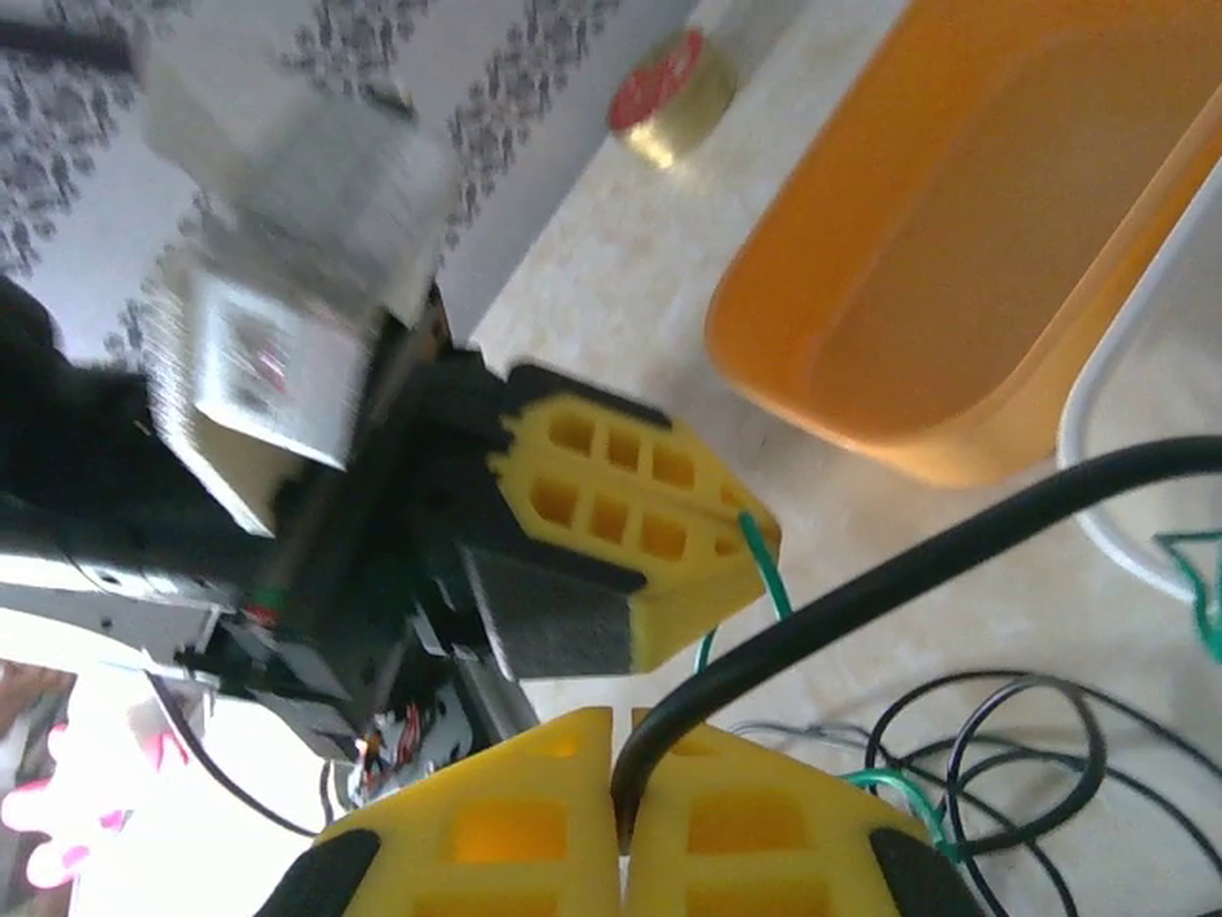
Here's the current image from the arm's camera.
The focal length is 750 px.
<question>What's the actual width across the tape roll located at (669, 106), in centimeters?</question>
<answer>Something like 8.9 centimeters.</answer>
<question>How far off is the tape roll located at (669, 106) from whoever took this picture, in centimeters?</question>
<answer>Estimated at 53.1 centimeters.</answer>
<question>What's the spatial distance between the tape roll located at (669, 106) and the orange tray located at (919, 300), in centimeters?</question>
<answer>About 27.5 centimeters.</answer>
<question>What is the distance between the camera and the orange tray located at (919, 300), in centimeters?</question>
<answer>Around 34.8 centimeters.</answer>
